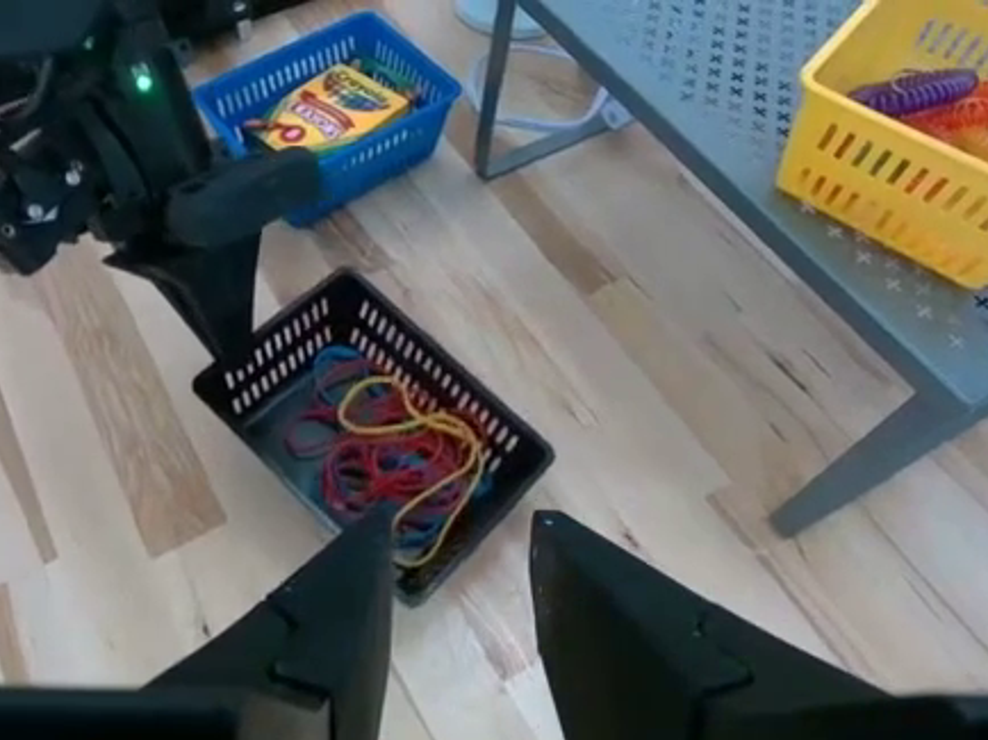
- Vertically, in the tool's frame, how far is it from the tool tip's line to the yellow bin at (966,217)?
- 1 inch up
- is the yellow bin at (966,217) more right than the gripper fingers
- yep
- The yellow bin at (966,217) — depth?
- approx. 11 inches
